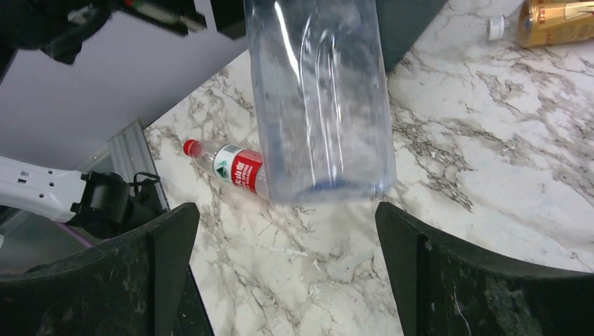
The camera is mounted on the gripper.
The estimated depth of the point at (262,176) from the camera is 0.436 m.
The distance from the camera to the point at (542,134) is 0.383 m.
From the viewpoint of this photo, the point at (112,143) is 0.709 m away.
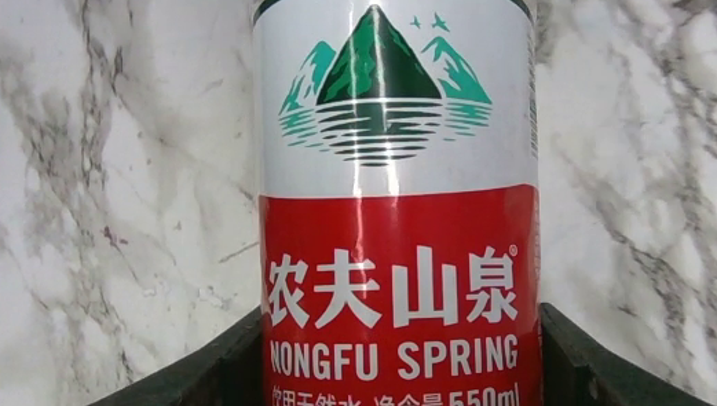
The estimated depth of the point at (504,236) from the camera is 0.103 m.
The distance from the camera to the point at (275,313) is 0.109 m.
From the viewpoint of this photo, the point at (681,186) is 0.247 m away.
